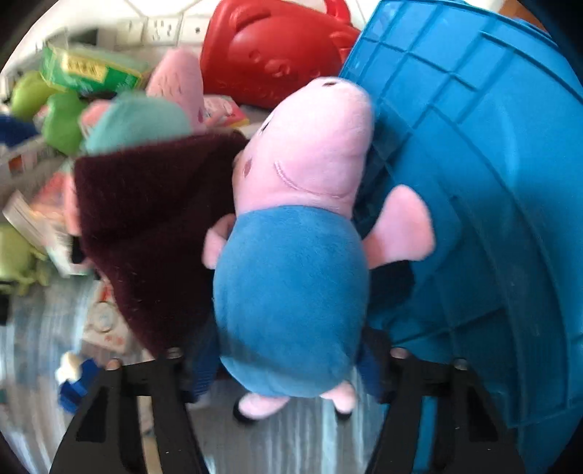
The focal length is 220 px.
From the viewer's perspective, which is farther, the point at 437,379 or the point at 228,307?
the point at 228,307

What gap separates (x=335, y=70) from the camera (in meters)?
0.27

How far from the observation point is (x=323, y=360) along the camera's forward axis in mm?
76

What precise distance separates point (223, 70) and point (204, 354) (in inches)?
15.42

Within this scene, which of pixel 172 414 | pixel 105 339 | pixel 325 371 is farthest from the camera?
pixel 105 339

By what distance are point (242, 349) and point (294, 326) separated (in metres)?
0.03

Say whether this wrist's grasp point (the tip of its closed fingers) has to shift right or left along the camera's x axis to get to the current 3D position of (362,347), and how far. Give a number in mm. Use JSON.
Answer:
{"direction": "right", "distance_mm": 30}

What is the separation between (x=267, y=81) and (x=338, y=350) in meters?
0.37

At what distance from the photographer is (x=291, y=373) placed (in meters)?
0.08

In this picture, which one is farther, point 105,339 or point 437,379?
point 105,339

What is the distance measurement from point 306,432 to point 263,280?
0.20 m

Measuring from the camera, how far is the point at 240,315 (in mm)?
84

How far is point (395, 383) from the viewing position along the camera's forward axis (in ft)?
0.19

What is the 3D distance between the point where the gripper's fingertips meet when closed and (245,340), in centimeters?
4.9

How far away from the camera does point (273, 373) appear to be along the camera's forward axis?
0.08 metres

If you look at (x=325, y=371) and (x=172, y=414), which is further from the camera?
(x=325, y=371)

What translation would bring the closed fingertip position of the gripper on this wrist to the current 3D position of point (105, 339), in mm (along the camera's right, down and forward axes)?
(-175, 50, 19)

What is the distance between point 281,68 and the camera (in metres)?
0.27

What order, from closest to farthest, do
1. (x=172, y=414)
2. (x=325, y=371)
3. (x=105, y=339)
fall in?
(x=172, y=414) → (x=325, y=371) → (x=105, y=339)

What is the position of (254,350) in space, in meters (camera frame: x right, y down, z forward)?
(-0.013, 0.040, 0.082)

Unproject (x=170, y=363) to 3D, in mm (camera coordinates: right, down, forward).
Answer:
(-40, 40, 63)

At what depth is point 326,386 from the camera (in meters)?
0.08

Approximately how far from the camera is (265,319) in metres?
0.08

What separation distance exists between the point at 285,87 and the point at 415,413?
396 mm

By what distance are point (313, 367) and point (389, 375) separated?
29mm

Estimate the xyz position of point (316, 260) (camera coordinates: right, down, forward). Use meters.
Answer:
(0.011, 0.004, 0.081)
